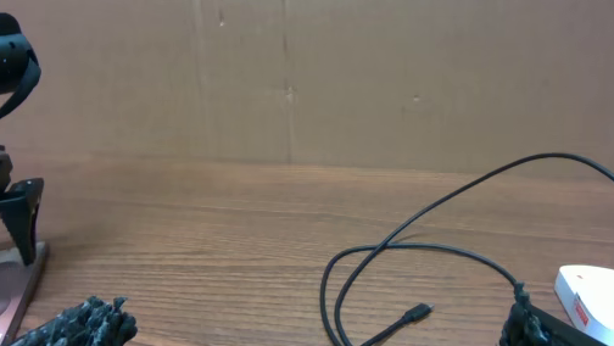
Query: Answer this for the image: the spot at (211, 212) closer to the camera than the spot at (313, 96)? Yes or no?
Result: Yes.
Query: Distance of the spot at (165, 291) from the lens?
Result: 0.383 m.
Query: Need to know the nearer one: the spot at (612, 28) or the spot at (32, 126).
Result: The spot at (612, 28).
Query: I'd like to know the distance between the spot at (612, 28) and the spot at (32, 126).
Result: 0.948 m.
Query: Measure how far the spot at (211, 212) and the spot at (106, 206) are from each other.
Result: 0.153 m.
